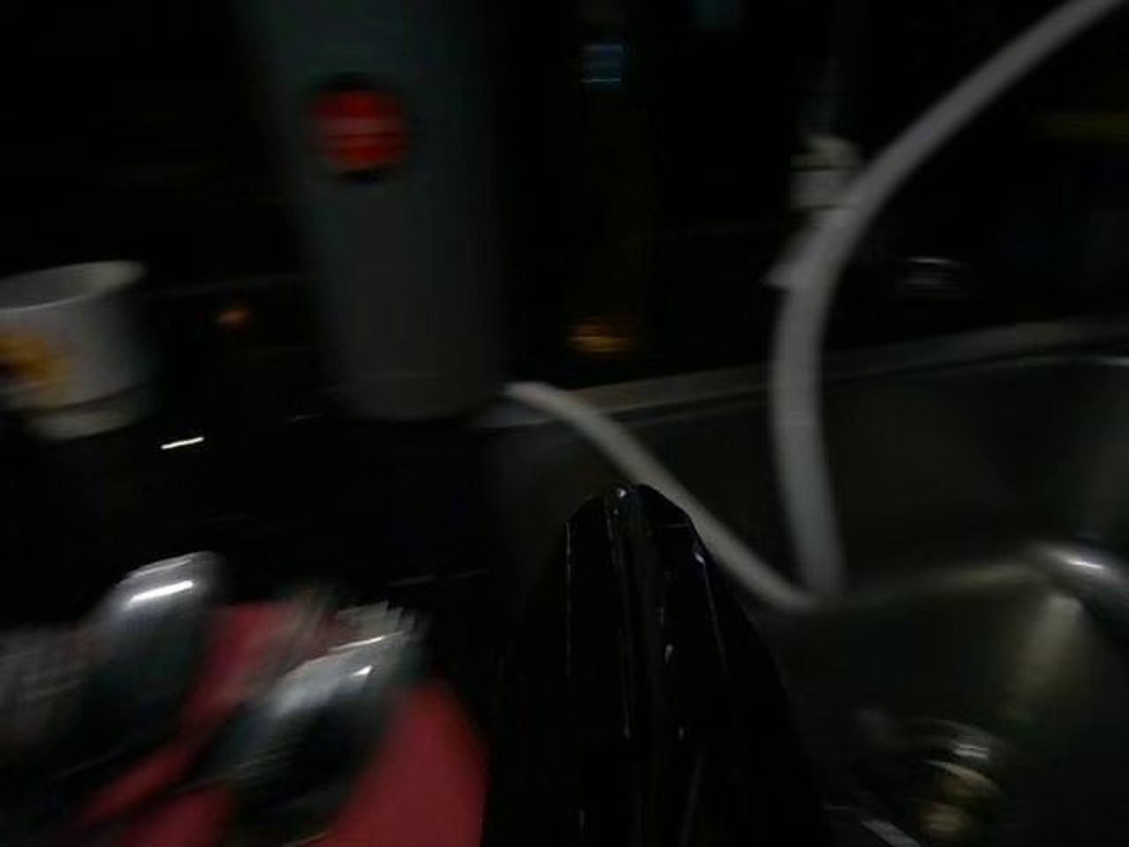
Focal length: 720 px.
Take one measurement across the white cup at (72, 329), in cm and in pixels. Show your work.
Physical span ≈ 10.3 cm
Edge pixels: (68, 267), (80, 435)
Span in the image = sqrt((80 - 68)^2 + (435 - 267)^2) = 168 px
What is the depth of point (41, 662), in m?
0.226
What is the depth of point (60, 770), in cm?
20.6
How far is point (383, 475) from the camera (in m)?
0.374
